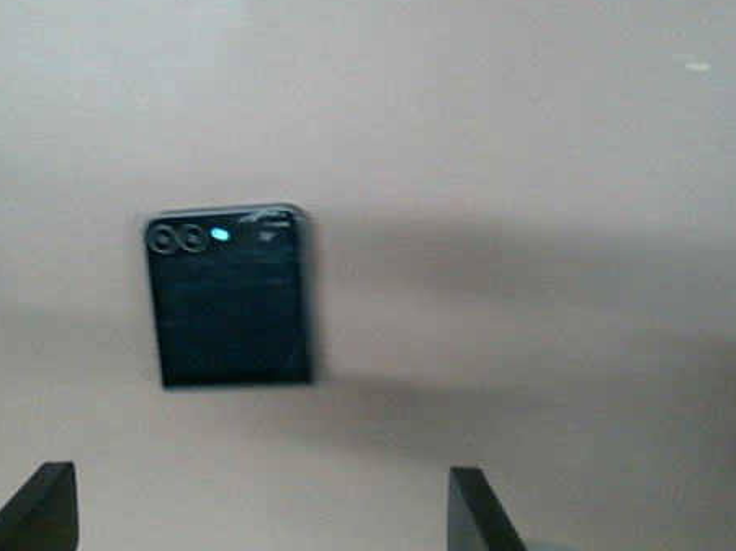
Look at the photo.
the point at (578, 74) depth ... 11 in
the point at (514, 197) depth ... 11 in
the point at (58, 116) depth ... 11 in
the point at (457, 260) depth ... 11 in
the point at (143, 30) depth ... 10 in
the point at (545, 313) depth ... 12 in
